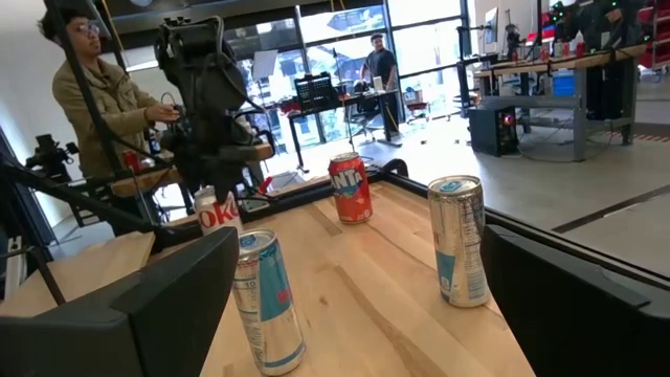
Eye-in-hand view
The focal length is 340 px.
the silver can at (x=454, y=192) distance (gripper tips) = 241 millimetres
